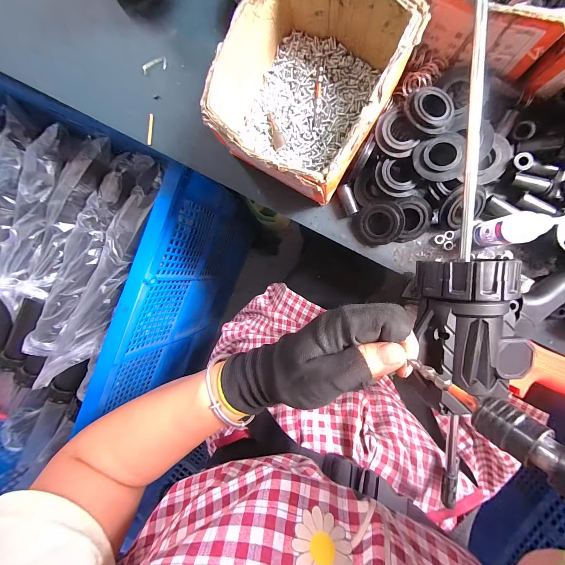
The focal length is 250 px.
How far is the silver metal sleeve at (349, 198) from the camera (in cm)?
27.5
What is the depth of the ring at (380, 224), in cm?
26.4
